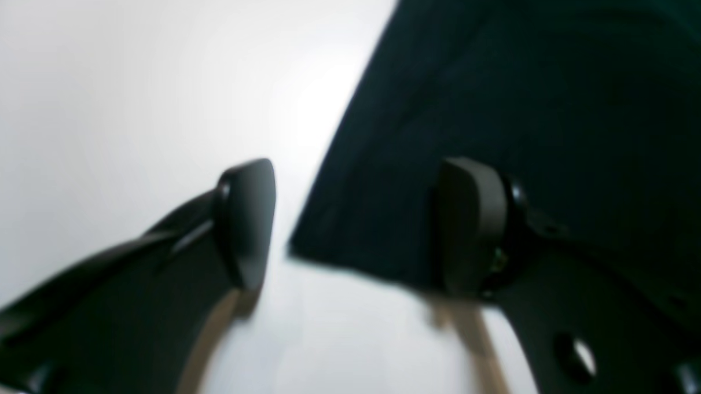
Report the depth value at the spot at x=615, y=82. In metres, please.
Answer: Around 0.167 m.
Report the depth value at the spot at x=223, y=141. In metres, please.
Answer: Around 0.153 m.
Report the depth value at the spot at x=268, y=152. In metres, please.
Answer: Around 0.152 m.
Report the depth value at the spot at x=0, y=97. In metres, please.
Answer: Around 0.157 m.
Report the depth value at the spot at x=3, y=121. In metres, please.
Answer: Around 0.154 m.
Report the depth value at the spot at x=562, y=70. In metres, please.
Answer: Around 0.172 m.
